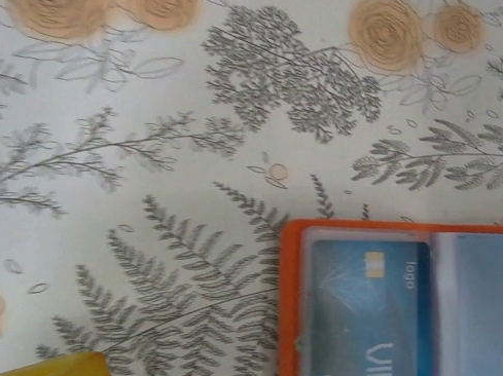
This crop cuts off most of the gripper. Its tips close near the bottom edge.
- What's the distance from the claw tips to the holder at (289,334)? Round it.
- My estimate: 7 centimetres.
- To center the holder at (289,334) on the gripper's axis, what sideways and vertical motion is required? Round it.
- You'd move 1 centimetre left and 4 centimetres down.
